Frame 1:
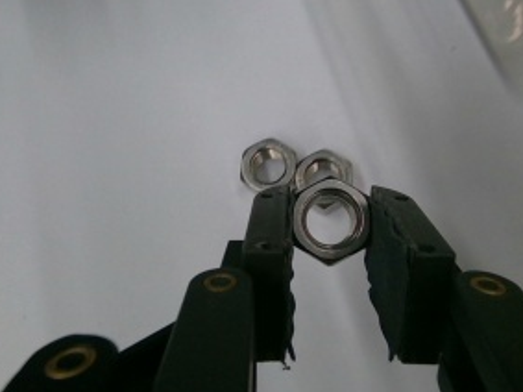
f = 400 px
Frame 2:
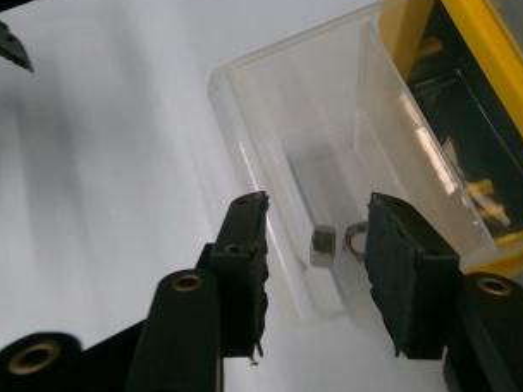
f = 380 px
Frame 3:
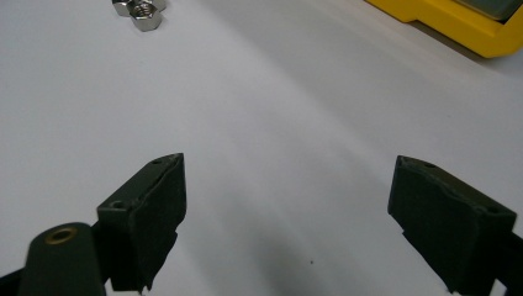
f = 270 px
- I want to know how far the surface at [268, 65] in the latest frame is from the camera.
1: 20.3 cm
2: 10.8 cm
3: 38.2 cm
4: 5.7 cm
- 1
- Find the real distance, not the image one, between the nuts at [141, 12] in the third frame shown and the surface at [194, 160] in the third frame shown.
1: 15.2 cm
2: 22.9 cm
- 1
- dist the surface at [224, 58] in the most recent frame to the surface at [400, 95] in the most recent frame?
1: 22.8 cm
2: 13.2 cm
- 2
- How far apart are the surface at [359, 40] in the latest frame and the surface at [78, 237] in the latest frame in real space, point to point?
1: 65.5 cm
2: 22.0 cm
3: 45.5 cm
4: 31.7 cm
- 2
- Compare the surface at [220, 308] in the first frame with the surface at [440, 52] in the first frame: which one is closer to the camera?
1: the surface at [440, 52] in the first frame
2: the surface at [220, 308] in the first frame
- 2
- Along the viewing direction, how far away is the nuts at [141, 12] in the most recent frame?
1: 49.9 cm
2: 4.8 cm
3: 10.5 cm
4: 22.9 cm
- 4
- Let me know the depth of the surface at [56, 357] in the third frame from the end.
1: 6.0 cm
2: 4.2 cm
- 1
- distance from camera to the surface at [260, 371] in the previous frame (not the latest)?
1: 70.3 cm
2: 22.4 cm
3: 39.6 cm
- 2
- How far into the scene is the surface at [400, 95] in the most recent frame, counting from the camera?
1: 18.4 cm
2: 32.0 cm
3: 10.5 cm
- 1
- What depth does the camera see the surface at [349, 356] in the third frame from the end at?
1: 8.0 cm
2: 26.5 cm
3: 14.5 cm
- 3
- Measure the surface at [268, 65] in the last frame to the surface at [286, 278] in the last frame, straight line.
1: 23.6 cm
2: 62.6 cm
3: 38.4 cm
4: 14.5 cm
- 4
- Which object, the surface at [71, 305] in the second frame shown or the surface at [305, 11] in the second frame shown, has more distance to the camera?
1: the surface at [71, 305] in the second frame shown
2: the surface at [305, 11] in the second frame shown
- 2
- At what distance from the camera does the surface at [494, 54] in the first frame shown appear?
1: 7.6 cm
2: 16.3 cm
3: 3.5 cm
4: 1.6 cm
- 2
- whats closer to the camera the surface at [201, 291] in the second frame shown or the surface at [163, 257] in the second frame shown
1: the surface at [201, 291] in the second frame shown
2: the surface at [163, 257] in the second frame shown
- 1
